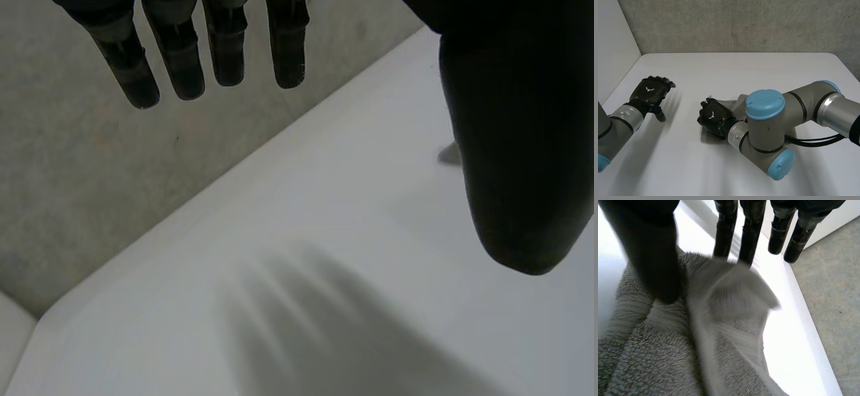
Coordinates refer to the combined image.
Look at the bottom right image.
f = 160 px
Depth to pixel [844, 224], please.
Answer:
about 69.6 centimetres
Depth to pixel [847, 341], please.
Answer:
about 53.8 centimetres
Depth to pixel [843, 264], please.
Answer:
about 64.6 centimetres
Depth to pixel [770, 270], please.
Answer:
about 55.6 centimetres
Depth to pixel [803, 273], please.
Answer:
about 76.0 centimetres
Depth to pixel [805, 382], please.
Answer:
about 37.9 centimetres
